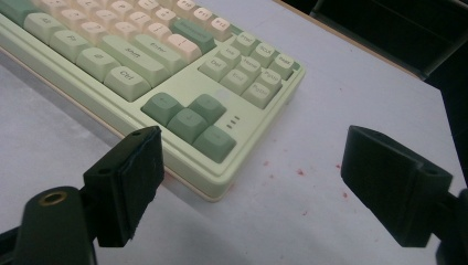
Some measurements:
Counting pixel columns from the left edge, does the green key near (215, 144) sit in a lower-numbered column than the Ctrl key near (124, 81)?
no
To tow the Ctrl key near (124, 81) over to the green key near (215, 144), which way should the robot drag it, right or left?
right
